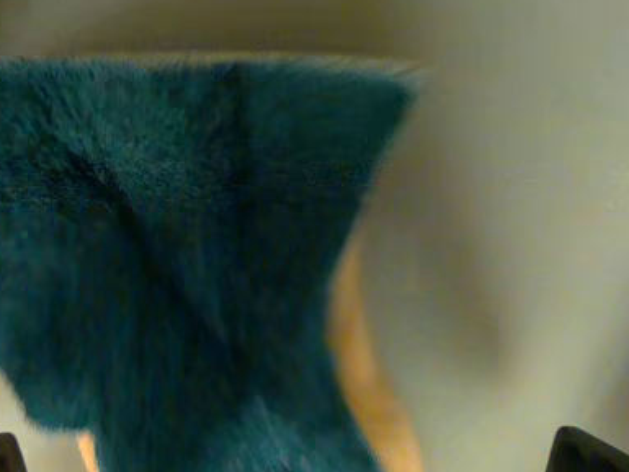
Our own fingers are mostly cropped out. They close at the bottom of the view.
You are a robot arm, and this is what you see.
Q: lateral offset of the green-and-yellow sponge @ 159,257 from the gripper fingers? Reply in plain English.
A: My estimate is 2 cm to the left.
Q: What is the forward (approach-axis) distance from the jaw tips to the green-and-yellow sponge @ 159,257? Reply in plain English.
A: Approx. 2 cm.
Q: Teleop check: in the wrist view, should I jog up or down to line up with the green-and-yellow sponge @ 159,257, and how far? Reply in plain English.
A: 3 cm up in the tool frame.
